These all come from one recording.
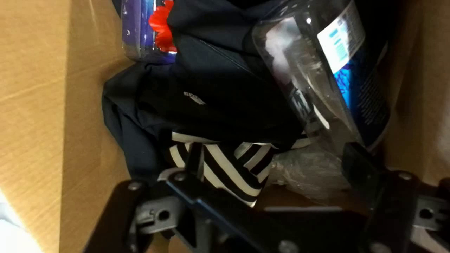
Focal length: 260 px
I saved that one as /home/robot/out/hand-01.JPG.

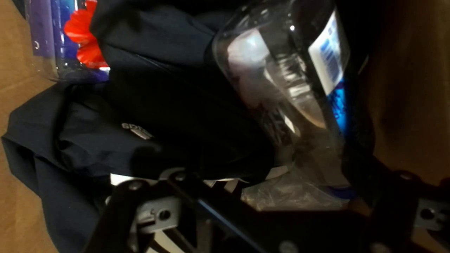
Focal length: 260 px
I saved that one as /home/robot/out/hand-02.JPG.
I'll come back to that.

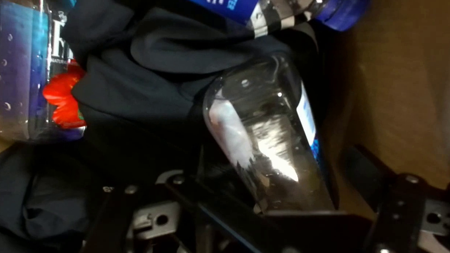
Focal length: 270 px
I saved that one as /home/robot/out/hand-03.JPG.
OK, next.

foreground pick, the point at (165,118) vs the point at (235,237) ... the point at (235,237)
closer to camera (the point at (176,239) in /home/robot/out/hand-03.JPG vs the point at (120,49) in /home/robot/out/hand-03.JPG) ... the point at (176,239) in /home/robot/out/hand-03.JPG
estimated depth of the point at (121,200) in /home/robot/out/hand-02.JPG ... 0.098 metres
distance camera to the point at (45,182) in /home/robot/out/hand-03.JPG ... 0.218 metres
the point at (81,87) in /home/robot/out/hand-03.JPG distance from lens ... 0.193 metres
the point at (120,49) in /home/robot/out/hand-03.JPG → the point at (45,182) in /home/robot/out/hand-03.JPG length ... 0.126 metres
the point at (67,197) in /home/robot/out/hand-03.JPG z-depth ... 0.215 metres
